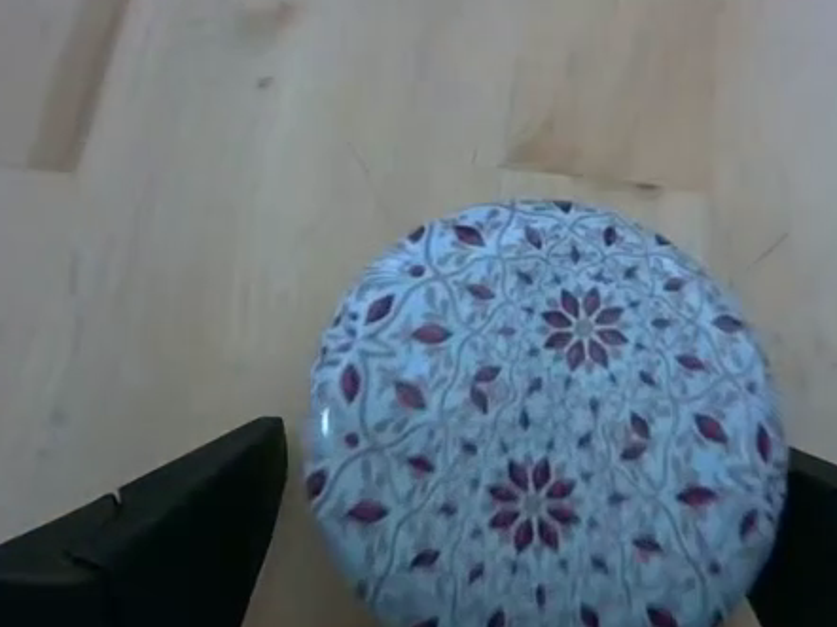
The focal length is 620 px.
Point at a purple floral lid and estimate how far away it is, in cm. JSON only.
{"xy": [548, 453], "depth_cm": 7.9}
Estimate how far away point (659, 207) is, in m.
0.15
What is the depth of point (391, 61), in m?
0.15
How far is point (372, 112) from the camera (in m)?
0.15
